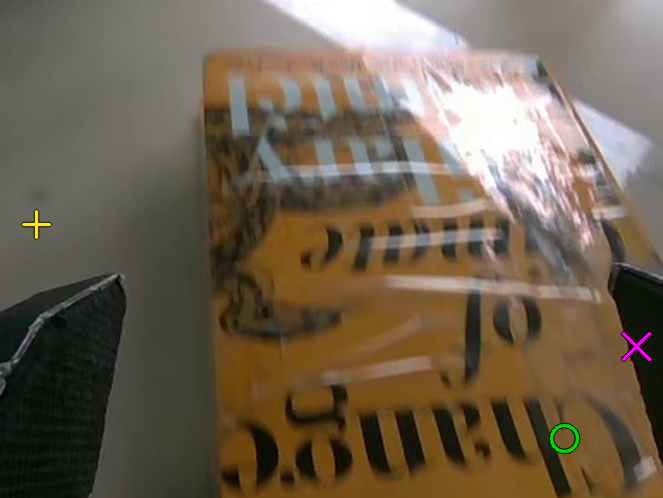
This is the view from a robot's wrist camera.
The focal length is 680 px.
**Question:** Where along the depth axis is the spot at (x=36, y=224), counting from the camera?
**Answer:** 8.3 in

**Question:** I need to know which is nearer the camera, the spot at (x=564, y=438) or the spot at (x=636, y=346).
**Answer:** the spot at (x=636, y=346)

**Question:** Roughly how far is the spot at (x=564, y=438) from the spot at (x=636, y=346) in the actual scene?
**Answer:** 2.7 in

